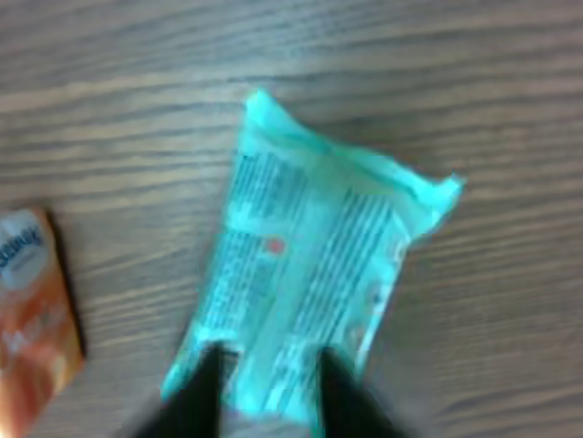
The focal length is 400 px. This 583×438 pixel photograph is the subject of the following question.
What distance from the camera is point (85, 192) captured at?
0.159 metres

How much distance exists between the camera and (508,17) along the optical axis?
0.149 m

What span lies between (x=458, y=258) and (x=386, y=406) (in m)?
0.077

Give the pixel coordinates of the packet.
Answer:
[313, 268]

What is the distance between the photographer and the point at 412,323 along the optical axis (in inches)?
6.92

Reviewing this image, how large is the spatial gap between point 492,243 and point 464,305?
2.9cm

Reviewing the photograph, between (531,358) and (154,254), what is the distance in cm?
17.3

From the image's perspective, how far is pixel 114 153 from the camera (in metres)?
0.155

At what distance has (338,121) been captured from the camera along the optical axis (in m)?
0.155

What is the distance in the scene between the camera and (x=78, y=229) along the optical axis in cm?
16.2

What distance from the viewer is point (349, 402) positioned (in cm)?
6.5

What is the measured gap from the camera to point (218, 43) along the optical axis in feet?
0.483

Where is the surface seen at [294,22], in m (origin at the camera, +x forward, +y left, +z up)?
(0.146, -0.001, 0.073)

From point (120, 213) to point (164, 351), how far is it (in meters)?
0.065

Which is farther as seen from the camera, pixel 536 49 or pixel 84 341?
pixel 84 341

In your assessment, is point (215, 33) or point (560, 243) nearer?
point (215, 33)

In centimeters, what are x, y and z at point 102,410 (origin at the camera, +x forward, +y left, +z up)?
(18.3, 9.0, -9.1)

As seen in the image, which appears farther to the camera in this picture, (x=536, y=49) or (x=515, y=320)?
(x=515, y=320)
